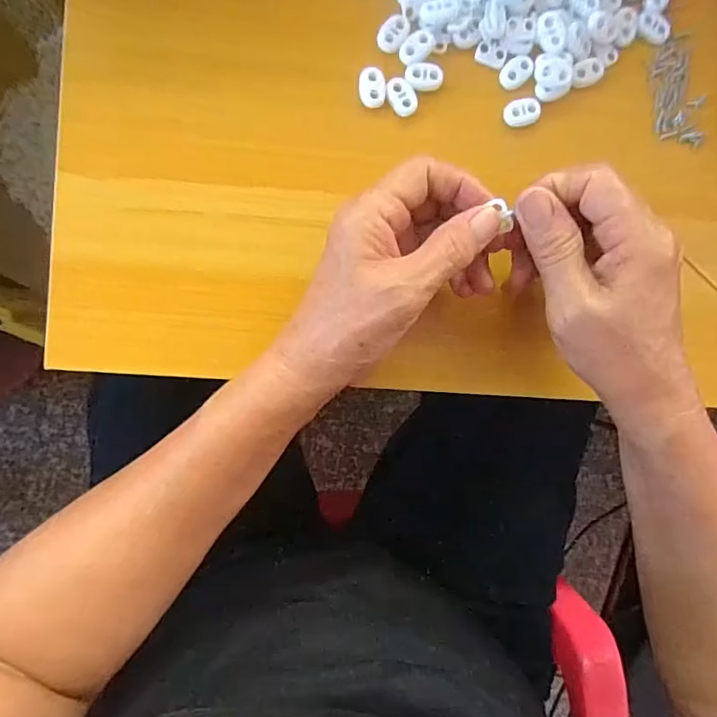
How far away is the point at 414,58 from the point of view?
0.307 metres

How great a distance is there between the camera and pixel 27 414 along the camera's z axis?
0.792 metres

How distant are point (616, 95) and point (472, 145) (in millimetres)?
97

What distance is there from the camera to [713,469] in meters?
0.254

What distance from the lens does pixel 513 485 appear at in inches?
17.81

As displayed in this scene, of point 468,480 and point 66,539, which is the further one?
point 468,480

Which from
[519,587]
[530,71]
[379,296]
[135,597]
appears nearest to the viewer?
[379,296]

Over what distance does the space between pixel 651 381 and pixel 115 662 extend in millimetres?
301

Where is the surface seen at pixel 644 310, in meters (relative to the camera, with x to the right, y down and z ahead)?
(0.128, -0.022, 0.233)

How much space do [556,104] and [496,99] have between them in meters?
0.038

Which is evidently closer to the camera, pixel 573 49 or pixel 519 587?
pixel 573 49

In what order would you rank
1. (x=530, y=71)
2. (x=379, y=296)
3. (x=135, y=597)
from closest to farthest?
(x=379, y=296) < (x=135, y=597) < (x=530, y=71)

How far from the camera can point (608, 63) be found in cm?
32.2

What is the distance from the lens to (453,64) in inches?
12.30

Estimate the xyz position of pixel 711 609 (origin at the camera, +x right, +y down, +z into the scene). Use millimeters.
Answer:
(182, 130, 269)

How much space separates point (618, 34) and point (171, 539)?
1.282 feet

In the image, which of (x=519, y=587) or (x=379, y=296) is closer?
(x=379, y=296)

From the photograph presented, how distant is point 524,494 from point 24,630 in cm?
36.4

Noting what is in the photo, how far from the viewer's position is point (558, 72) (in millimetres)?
308

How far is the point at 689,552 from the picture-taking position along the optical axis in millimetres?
269

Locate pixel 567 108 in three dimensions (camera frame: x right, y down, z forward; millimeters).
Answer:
(129, -154, 321)

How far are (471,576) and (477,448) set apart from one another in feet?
0.353

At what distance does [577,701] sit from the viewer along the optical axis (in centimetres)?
39.4
